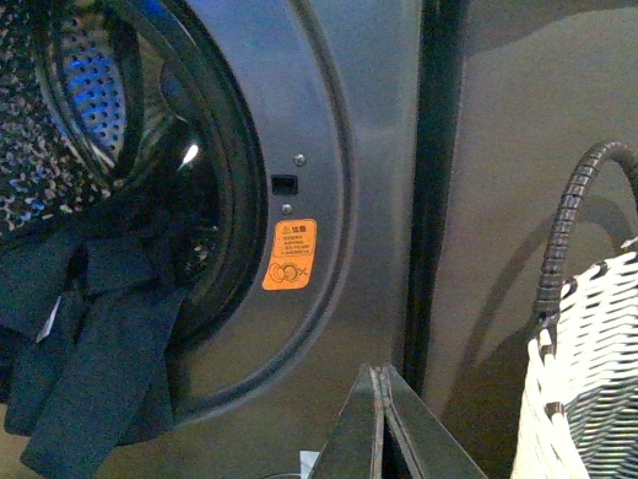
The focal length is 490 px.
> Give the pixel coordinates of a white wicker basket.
<631, 385>
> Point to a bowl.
no bowl in view
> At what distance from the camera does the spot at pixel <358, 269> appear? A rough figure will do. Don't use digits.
thirty-seven centimetres
